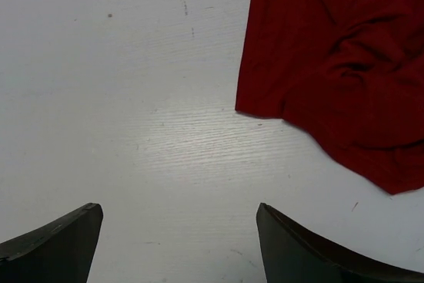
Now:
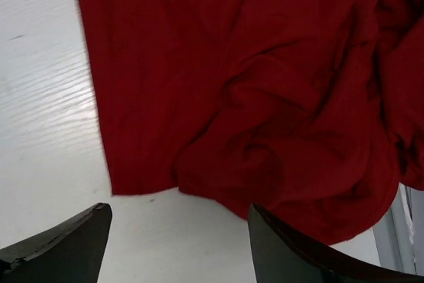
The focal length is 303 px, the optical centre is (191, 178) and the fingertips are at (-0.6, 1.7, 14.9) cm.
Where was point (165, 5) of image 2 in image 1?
[306, 0]
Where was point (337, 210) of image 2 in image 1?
[407, 159]
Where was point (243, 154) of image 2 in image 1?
[339, 78]
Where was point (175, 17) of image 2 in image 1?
[311, 7]
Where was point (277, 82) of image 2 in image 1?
[375, 39]
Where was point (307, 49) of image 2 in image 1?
[402, 23]
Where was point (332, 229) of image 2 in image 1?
[400, 177]
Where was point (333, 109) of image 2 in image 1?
[416, 64]
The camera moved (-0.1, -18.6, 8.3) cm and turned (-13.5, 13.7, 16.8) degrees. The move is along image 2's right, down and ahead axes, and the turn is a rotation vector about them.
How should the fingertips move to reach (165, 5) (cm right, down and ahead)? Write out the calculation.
Same point in image 1: (306, 0)
Lens distortion: small
With the camera's turn undone = (306, 0) rotated by (13.5, -13.7, -16.8) degrees = (169, -122)
Parallax in y = -122 - 5 = -127 px
Pixels from centre = -122 - 178 = -300 px
Depth = (focal length · move down - pixels from centre · move ahead) / parallax = (303 · (-18.6) - (-300) · 8.3) / (-127) = (-5635.8 - (-2490)) / (-127) = -3145.8 / (-127) = 24.8 cm
Right of the camera ≈ -2.2 cm
Down from the camera ≈ -14.4 cm
Offset = (right, down, depth) - fingertips = (-2.2, -14.4, 24.8) - (-0.6, 1.7, 14.9) = (-1.6, -16.1, 9.9) cm
Would closing now pinch that exact spot? no
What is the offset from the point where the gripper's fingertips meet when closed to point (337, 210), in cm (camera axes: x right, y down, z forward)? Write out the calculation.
Same point in image 1: (407, 159)
Lens distortion: small
With the camera's turn undone = (407, 159) rotated by (13.5, -13.7, -16.8) degrees = (299, 44)
Parallax in y = 44 - 210 = -166 px
Pixels from centre = 44 - 178 = -134 px
Depth = (focal length · move down - pixels from centre · move ahead) / parallax = (303 · (-18.6) - (-134) · 8.3) / (-166) = (-5635.8 - (-1112.2)) / (-166) = -4523.6 / (-166) = 27.3 cm
Right of the camera ≈ 13.3 cm
Down from the camera ≈ 2.8 cm
Offset = (right, down, depth) - fingertips = (13.3, 2.8, 27.3) - (-0.6, 1.7, 14.9) = (13.9, 1.1, 12.4) cm
Would closing now pinch that exact spot? no
